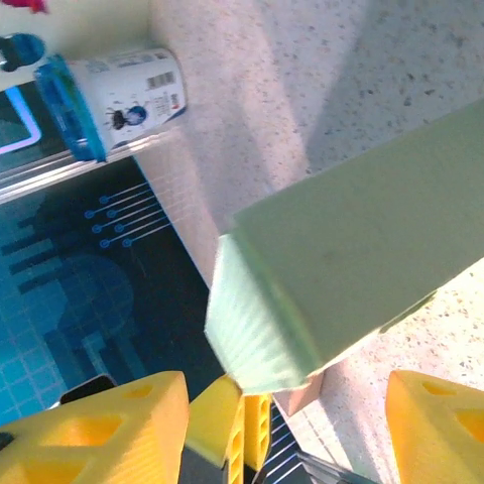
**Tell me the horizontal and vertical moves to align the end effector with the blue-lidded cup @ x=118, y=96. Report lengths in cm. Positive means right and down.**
(-14.1, -3.9)

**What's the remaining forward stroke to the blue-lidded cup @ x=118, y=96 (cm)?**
28.8

